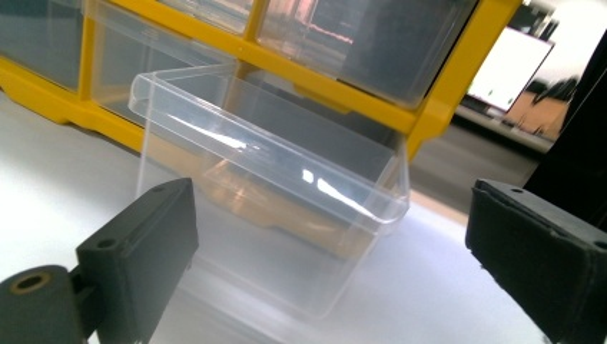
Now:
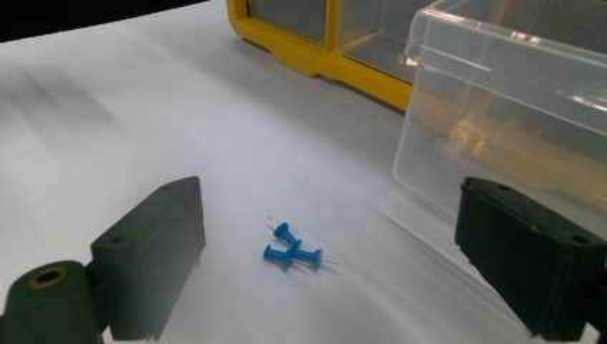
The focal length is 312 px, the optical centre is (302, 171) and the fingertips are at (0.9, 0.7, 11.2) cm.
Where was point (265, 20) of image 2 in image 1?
[4, 55]
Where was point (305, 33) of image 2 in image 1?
[58, 78]
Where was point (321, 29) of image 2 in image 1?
[75, 76]
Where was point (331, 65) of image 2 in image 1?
[85, 114]
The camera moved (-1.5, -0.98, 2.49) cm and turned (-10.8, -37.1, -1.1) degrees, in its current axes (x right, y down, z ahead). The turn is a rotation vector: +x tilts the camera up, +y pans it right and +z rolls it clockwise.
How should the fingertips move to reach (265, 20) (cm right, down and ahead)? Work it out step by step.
Match in image 1: (4, 55)
Lens distortion: small
With the camera's turn undone = (4, 55) rotated by (10.8, 37.1, 1.1) degrees = (259, 24)
Shift in x = 259 − 265 = -6 px, too small to triangulate
Estimated depth ≈ 31.5 cm
Right of the camera = (x − centre x) × depth / focal length = (265 − 302) × 31.5 / 312 = -3.7 cm
Down from the camera = (y − centre y) × depth / focal length = (20 − 171) × 31.5 / 312 = -15.2 cm
Offset = (right, down, depth) − fingertips = (-3.7, -15.2, 31.5) − (0.9, 0.7, 11.2) = (-4.6, -15.9, 20.3) cm
Between the fingers? no
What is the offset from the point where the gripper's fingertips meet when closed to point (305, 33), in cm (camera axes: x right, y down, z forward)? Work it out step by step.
Match in image 1: (58, 78)
Lens distortion: small, but the shift is too small to rely on once the turn is undone
Estimated depth ≈ 28.0 cm
Right of the camera = (x − centre x) × depth / focal length = (305 − 302) × 28.0 / 312 = 0.3 cm
Down from the camera = (y − centre y) × depth / focal length = (33 − 171) × 28.0 / 312 = -12.4 cm
Offset = (right, down, depth) − fingertips = (0.3, -12.4, 28.0) − (0.9, 0.7, 11.2) = (-0.6, -13.1, 16.8) cm
Between the fingers? no
